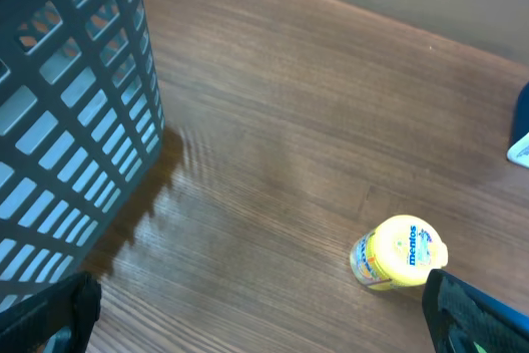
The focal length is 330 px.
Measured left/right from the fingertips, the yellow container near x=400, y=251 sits 4.4 in right.
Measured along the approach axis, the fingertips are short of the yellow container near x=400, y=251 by 5.4 in.
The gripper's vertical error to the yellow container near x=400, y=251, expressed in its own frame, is 3.9 in down.
